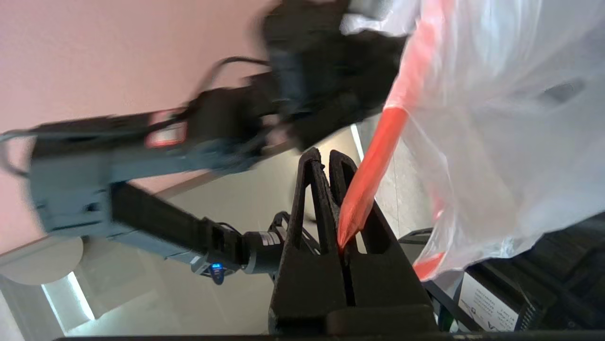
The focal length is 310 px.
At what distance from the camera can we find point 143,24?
549 mm

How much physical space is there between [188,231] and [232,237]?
96 millimetres

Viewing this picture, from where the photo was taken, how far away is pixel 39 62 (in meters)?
0.513

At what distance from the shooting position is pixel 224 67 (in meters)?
0.636

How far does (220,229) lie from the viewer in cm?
55.9

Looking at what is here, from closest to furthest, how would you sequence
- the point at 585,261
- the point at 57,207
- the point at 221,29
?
the point at 57,207, the point at 585,261, the point at 221,29

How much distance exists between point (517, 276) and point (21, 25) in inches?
33.77

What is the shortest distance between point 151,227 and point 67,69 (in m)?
0.335

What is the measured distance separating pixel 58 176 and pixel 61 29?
34.5 centimetres

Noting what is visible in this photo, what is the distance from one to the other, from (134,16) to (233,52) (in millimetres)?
183

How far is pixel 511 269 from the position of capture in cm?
45.0

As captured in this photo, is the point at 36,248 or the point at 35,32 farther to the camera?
the point at 36,248

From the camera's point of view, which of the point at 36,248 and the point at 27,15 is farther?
the point at 36,248

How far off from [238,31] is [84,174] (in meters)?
0.430

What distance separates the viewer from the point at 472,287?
0.462 metres

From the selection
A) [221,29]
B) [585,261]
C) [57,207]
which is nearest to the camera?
[57,207]

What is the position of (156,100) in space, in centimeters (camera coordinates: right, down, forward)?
(-28.9, -14.0, 59.9)

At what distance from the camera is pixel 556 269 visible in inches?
17.72

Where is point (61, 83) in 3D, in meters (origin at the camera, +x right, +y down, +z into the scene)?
(-0.427, -0.156, 0.534)

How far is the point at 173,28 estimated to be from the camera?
57.1 cm

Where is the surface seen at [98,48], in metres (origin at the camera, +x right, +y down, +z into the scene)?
(-0.363, -0.218, 0.535)

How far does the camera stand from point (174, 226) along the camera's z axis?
477mm

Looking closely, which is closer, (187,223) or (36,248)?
(187,223)
